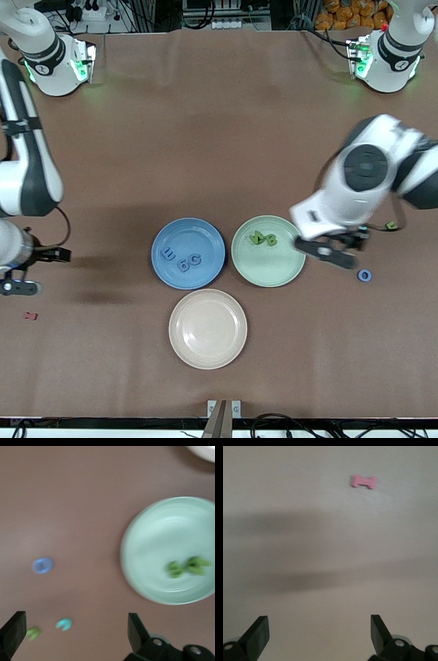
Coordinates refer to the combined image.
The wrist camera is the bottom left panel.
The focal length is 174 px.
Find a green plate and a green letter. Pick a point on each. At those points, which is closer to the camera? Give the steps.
Green plate: pixel (158, 530), depth: about 31.5 cm
Green letter: pixel (33, 633), depth: about 37.0 cm
Depths: 31.5 < 37.0
Closer to the camera: green plate
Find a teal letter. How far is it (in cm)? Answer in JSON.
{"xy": [63, 624], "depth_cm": 36.3}
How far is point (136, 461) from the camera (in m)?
0.30
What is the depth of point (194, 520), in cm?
30.9
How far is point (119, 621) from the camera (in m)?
0.35
